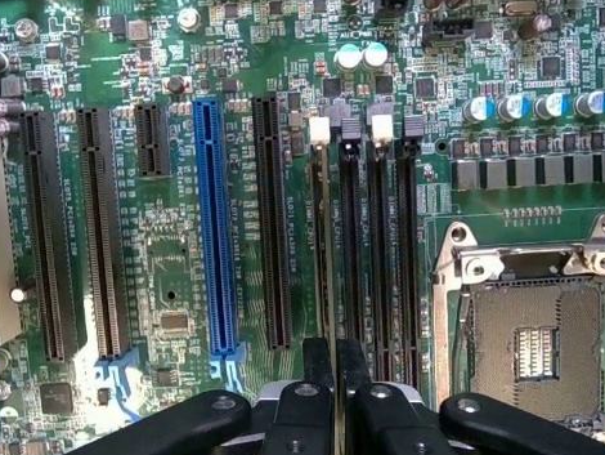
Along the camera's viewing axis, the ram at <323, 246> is 18.7 cm out.
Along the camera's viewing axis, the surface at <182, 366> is 19.4 cm out.
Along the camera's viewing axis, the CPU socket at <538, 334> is 19.3 cm out.
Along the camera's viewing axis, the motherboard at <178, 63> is 18.1 cm out.
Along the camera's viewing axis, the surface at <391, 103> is 18.1 cm out.
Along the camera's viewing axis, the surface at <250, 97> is 18.3 cm out.
